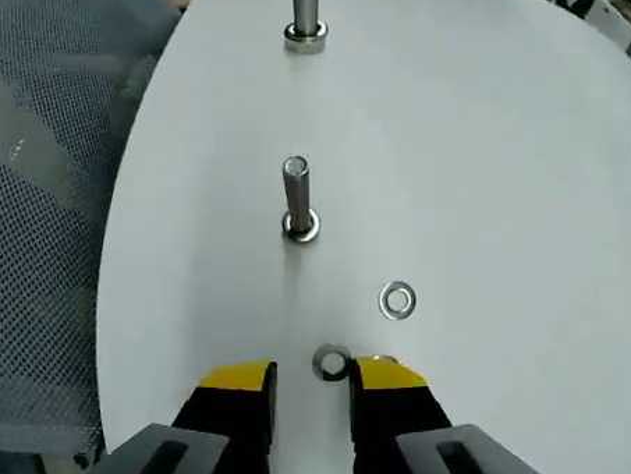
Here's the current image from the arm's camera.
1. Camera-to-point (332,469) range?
The camera is 12 cm from point (332,469).
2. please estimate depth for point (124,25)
Looks like 20 cm.
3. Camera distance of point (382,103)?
Depth: 19 cm.
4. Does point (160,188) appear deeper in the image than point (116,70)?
no
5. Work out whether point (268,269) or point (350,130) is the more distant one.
That would be point (350,130).
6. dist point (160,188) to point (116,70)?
About 16 cm apart.
